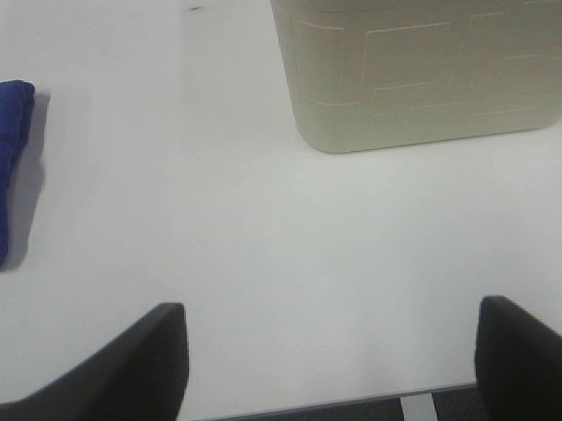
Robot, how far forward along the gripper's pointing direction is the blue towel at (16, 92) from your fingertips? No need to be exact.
12 in.
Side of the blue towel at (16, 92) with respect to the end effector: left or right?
For the blue towel at (16, 92), it's left.
